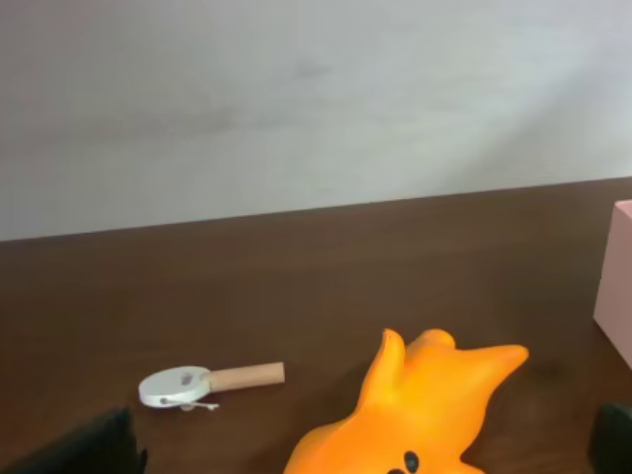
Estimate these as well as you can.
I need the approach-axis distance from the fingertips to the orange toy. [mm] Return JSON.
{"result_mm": 82}

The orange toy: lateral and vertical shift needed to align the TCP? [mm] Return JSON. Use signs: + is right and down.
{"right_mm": 2, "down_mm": 102}

